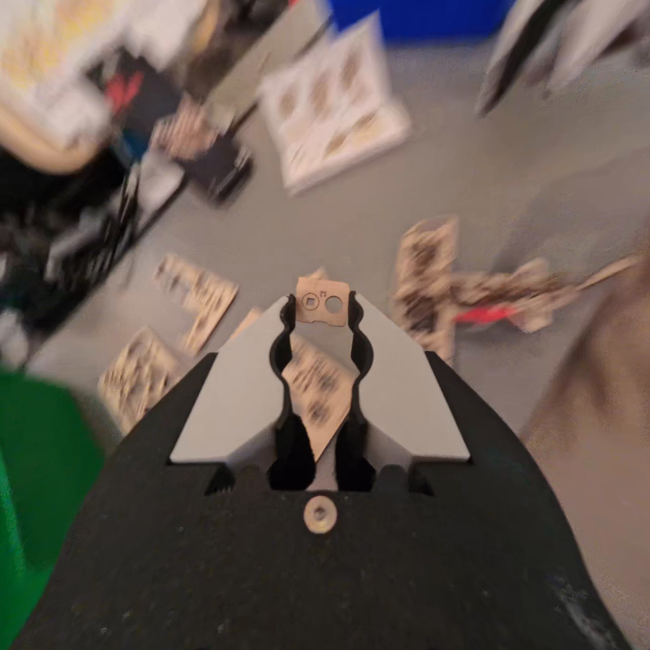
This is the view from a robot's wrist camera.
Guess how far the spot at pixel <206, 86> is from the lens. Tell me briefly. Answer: Approximately 2.160 metres.
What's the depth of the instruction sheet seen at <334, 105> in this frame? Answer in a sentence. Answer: It's about 0.395 metres away.
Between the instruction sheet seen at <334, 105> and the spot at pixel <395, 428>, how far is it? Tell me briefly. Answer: Somewhere around 0.473 metres.
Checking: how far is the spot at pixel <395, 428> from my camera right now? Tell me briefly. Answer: Roughly 0.069 metres from the viewpoint.
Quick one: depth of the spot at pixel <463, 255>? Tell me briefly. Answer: About 0.273 metres from the camera.
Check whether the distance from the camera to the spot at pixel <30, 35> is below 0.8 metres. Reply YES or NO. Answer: YES
